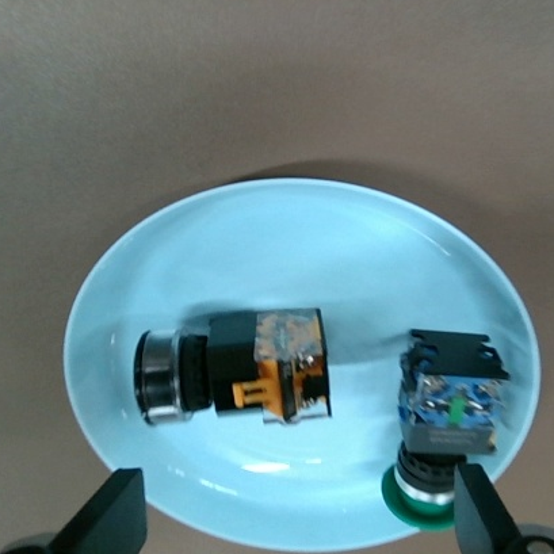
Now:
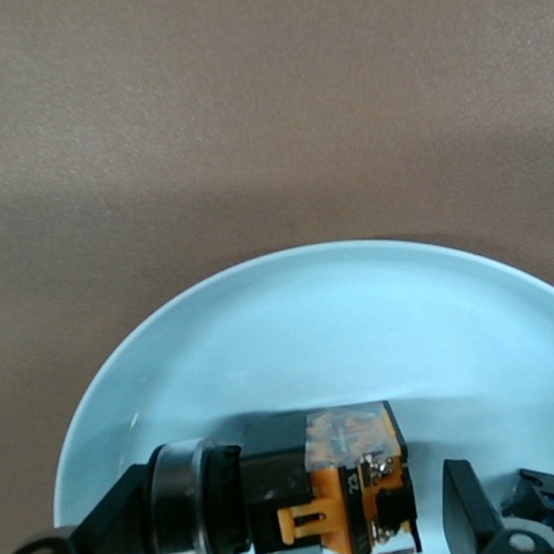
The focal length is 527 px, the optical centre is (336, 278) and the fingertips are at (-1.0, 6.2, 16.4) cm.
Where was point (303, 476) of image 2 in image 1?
[252, 364]
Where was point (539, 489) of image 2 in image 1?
[421, 342]
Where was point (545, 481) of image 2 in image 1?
[427, 336]
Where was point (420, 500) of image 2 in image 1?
[333, 374]
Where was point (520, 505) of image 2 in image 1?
[410, 355]
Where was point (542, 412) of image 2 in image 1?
[424, 289]
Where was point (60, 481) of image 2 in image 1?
[68, 367]
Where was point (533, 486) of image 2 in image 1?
[417, 341]
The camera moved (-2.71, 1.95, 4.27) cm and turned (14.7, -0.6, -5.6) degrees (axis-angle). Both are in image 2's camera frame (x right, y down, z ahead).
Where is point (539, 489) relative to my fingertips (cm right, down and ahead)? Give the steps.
Same point in image 1: (421, 342)
Lens distortion: small
Corrected for the turn = (421, 342) rotated by (-14.7, 0.6, 5.6) degrees = (419, 496)
Shift in x = 419 − 539 = -120 px
Pixels from centre = 419 − 336 = 83 px
Depth = (focal length × move right − pixels from centre × move ahead) ÷ shift = (527 × (-2.71) − 83 × 4.27) ÷ (-120) = (-1428.17 − 354.41) ÷ (-120) = -1782.58 ÷ (-120) = 14.9 cm
Right of the camera = (x − centre x) × depth ÷ focal length = (539 − 336) × 14.9 ÷ 527 = 5.7 cm
Down from the camera = (y − centre y) × depth ÷ focal length = (489 − 278) × 14.9 ÷ 527 = 6.0 cm
Offset = (right, down, depth) − fingertips = (5.7, 6.0, 14.9) − (-1.0, 6.2, 16.4) = (6.7, -0.2, -1.5) cm
Between the fingers? no
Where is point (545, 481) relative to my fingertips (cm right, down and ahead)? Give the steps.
Same point in image 1: (427, 336)
Lens distortion: small
Corrected for the turn = (427, 336) rotated by (-14.7, 0.6, 5.6) degrees = (426, 490)
Shift in x = 426 − 545 = -119 px
Pixels from centre = 426 − 336 = 90 px
Depth = (focal length × move right − pixels from centre × move ahead) ÷ shift = (527 × (-2.71) − 90 × 4.27) ÷ (-119) = (-1428.17 − 384.3) ÷ (-119) = -1812.47 ÷ (-119) = 15.2 cm
Right of the camera = (x − centre x) × depth ÷ focal length = (545 − 336) × 15.2 ÷ 527 = 6.0 cm
Down from the camera = (y − centre y) × depth ÷ focal length = (481 − 278) × 15.2 ÷ 527 = 5.9 cm
Offset = (right, down, depth) − fingertips = (6.0, 5.9, 15.2) − (-1.0, 6.2, 16.4) = (7.0, -0.3, -1.2) cm
Between the fingers? no
